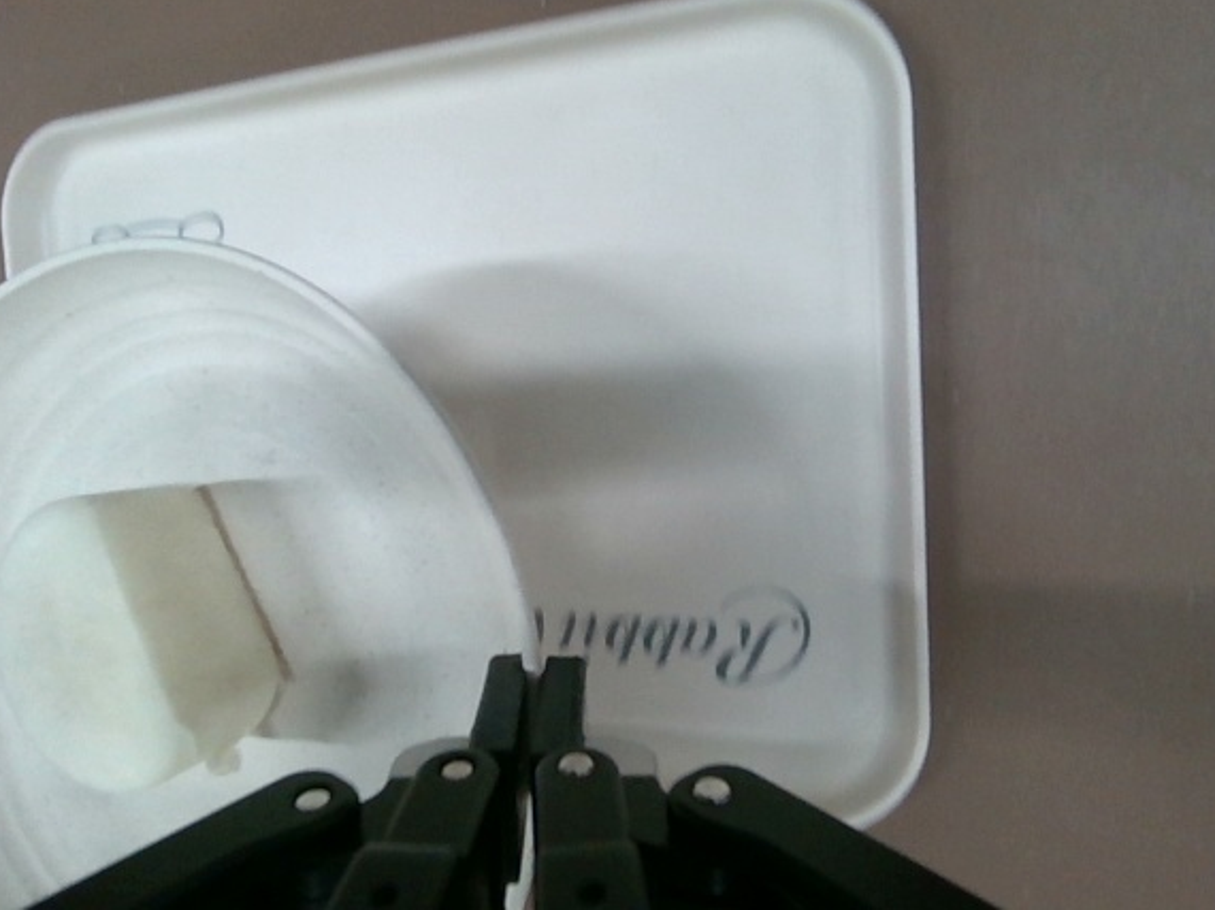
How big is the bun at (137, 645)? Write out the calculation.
Actual size ≈ 5.9 cm
Edges: (95, 496), (174, 775)
Apparent size = √((174 - 95)² + (775 - 496)²) = 290 px
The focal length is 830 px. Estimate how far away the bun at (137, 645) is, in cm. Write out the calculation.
Depth = focal length × actual size / apparent size = 830 × 5.9 / 290 = 16.9 cm
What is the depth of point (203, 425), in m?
0.20
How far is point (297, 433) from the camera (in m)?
0.19
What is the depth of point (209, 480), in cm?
19.7
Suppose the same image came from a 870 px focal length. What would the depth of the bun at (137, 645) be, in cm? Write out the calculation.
Depth = focal length × actual size / apparent size = 870 × 5.9 / 290 = 17.7 cm
